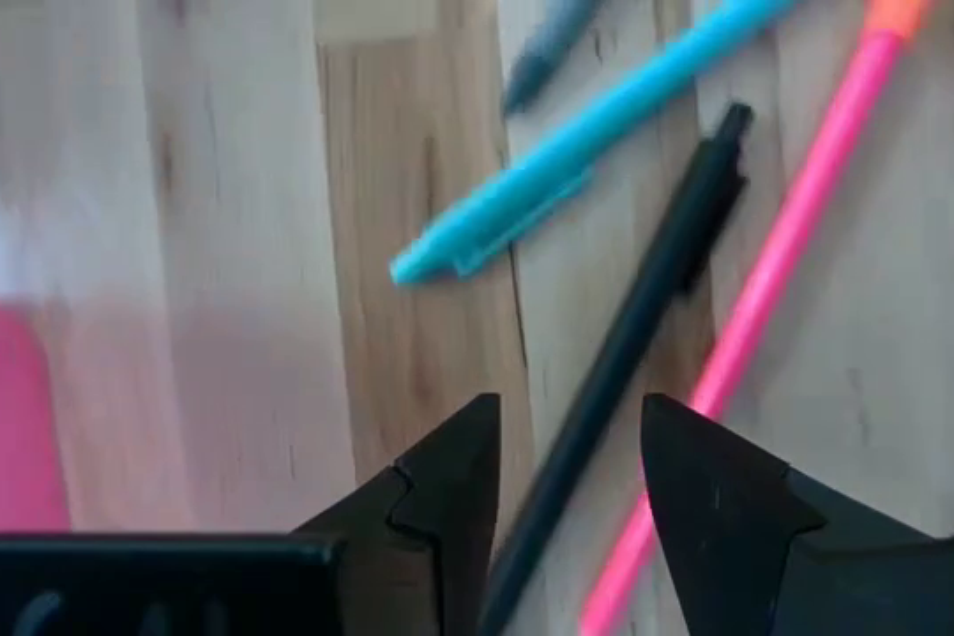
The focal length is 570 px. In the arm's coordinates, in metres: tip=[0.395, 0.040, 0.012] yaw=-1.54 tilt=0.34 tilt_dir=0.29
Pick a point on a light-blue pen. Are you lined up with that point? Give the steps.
Light-blue pen: pixel (578, 142)
Where the gripper would land: (581, 404)
Error right in the image ≈ -0.001 m
Error up in the image ≈ 0.059 m
Image right, in the arm's axes = (cos(yaw), sin(yaw)) = (cos(-1.54), sin(-1.54)) = (0.031, -1.000)
Image up, in the arm's axes = (-sin(yaw), cos(yaw)) = (1.000, 0.031)
Move = error right × image right + error up × image up = -0.001 × (0.031, -1.000) + 0.059 × (1.000, 0.031) = (0.059, 0.003) m
Target = tip + move = (0.395, 0.040) + (0.059, 0.003) = (0.454, 0.043) m
Length of the move = √(0.059² + 0.003²) = 0.059 m
Lined up (within 0.02 m)? 0.059 ≥ 0.02, so no
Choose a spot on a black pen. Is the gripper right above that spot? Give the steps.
Black pen: pixel (640, 336)
Where the gripper would land: (581, 404)
Error right in the image ≈ 0.013 m
Error up in the image ≈ 0.017 m
Image right, in the arm's axes = (cos(yaw), sin(yaw)) = (cos(-1.54), sin(-1.54)) = (0.031, -1.000)
Image up, in the arm's axes = (-sin(yaw), cos(yaw)) = (1.000, 0.031)
Move = error right × image right + error up × image up = 0.013 × (0.031, -1.000) + 0.017 × (1.000, 0.031) = (0.017, -0.012) m
Target = tip + move = (0.395, 0.040) + (0.017, -0.012) = (0.412, 0.028) m
Length of the move = √(0.017² + (-0.012)²) = 0.021 m
Lined up (within 0.02 m)? 0.021 ≥ 0.02, so no
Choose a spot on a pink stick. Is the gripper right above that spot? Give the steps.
Pink stick: pixel (772, 283)
Where the gripper would land: (581, 404)
Error right in the image ≈ 0.042 m
Error up in the image ≈ 0.028 m
Image right, in the arm's axes = (cos(yaw), sin(yaw)) = (cos(-1.54), sin(-1.54)) = (0.031, -1.000)
Image up, in the arm's axes = (-sin(yaw), cos(yaw)) = (1.000, 0.031)
Move = error right × image right + error up × image up = 0.042 × (0.031, -1.000) + 0.028 × (1.000, 0.031) = (0.029, -0.041) m
Target = tip + move = (0.395, 0.040) + (0.029, -0.041) = (0.424, -0.001) m
Length of the move = √(0.029² + (-0.041)²) = 0.050 m
Lined up (within 0.02 m)? 0.050 ≥ 0.02, so no
